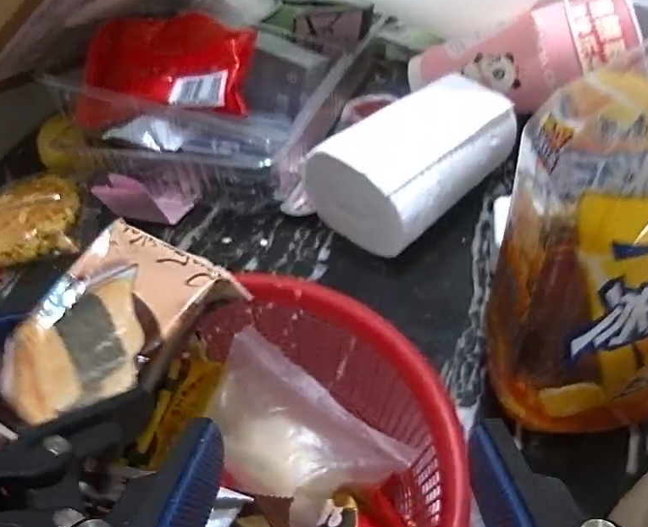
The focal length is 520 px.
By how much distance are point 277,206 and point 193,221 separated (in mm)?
58

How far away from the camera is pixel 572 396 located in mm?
182

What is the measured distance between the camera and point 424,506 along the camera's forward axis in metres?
0.16

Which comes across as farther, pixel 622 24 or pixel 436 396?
pixel 622 24

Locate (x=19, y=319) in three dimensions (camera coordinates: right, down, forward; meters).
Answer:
(-0.116, 0.020, 0.174)

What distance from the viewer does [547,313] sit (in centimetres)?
16.6

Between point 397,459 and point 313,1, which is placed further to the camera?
point 313,1

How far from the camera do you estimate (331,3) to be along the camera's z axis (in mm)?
426

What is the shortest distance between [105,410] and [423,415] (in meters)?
0.11

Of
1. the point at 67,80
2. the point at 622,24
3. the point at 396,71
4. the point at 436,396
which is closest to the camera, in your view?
the point at 436,396

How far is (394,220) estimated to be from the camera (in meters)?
0.28

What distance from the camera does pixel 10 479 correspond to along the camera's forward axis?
0.10 metres

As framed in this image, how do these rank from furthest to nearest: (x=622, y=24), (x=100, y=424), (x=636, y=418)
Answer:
(x=622, y=24), (x=636, y=418), (x=100, y=424)

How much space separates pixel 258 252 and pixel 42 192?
0.18 meters

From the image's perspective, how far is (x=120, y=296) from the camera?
0.574 ft

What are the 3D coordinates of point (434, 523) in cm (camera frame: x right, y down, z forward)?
(3.6, 8.4, 15.2)

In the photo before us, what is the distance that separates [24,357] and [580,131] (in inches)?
7.68

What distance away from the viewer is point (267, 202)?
13.71 inches

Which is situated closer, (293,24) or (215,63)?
(215,63)

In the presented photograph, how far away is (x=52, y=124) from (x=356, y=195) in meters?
0.27

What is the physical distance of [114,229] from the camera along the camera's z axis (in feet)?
0.63

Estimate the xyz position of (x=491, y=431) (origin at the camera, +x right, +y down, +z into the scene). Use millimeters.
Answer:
(37, 37, 107)

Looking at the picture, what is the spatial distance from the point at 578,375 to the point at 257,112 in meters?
0.26
